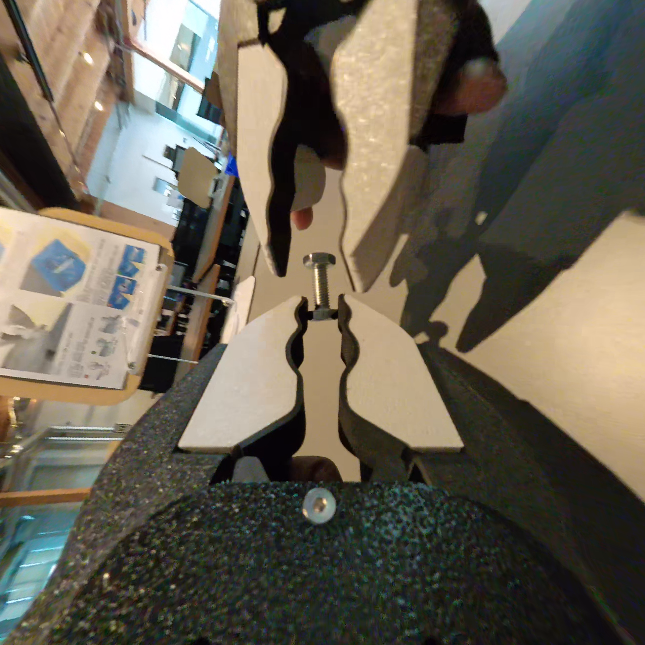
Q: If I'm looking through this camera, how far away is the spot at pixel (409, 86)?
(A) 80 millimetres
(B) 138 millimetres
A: A
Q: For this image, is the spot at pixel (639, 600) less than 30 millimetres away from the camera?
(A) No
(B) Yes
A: A
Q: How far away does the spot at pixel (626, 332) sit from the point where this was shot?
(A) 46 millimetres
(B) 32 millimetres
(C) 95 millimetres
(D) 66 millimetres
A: C
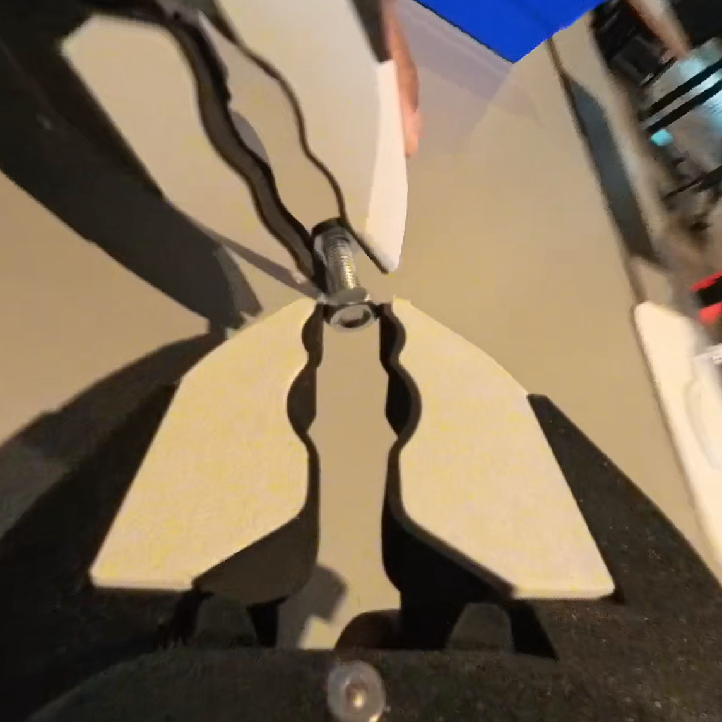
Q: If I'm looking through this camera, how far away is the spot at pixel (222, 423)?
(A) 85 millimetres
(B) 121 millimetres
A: A
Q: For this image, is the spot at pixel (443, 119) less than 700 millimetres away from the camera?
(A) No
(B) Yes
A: B
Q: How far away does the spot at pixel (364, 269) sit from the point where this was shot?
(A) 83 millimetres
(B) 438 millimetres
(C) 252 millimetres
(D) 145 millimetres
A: C
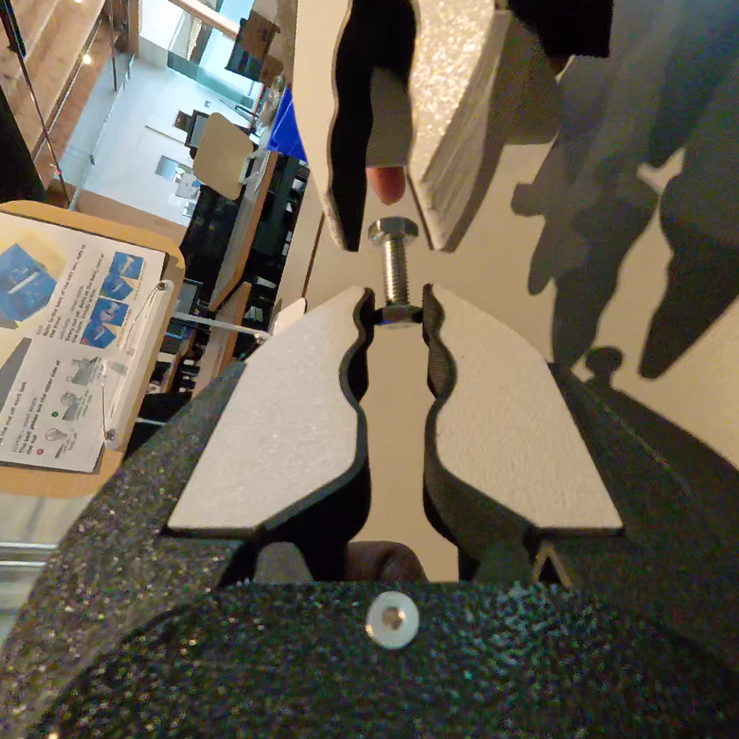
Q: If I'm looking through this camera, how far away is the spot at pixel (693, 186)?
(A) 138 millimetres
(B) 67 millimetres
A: A
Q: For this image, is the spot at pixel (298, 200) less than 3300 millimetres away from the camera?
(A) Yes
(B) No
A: A
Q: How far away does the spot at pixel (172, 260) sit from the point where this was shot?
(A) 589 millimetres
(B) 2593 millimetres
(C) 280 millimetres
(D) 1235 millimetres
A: A
